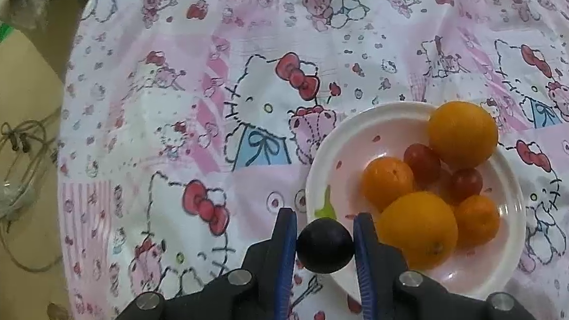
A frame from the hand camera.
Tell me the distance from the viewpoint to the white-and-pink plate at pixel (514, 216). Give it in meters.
Roughly 0.233 m from the viewpoint.

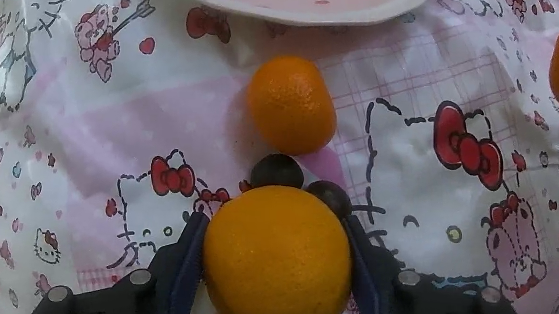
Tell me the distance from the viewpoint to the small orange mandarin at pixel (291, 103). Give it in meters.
Roughly 0.115 m from the viewpoint.

